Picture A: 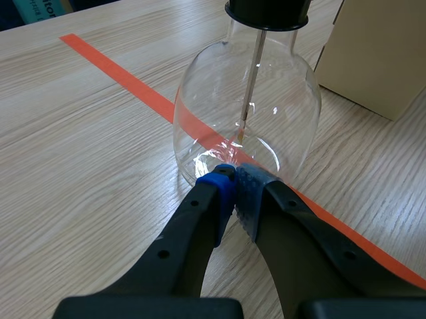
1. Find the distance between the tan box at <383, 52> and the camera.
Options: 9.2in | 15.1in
9.2in
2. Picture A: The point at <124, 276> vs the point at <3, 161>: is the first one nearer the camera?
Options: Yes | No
Yes
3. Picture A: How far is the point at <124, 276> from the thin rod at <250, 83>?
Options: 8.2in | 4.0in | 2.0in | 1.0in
4.0in
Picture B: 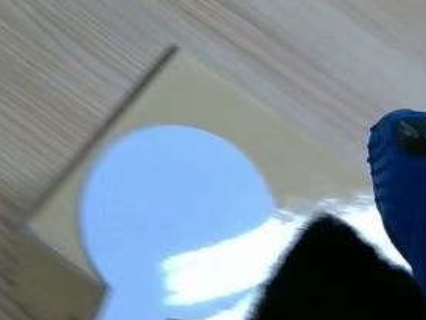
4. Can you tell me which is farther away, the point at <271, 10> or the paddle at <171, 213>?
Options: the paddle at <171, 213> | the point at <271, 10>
the point at <271, 10>
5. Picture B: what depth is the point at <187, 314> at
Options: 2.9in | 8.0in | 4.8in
8.0in
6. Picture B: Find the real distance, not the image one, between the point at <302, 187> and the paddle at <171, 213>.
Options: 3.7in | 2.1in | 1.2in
2.1in
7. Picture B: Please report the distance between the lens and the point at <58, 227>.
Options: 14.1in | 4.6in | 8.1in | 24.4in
8.1in
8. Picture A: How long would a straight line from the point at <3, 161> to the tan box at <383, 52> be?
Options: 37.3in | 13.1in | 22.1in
13.1in
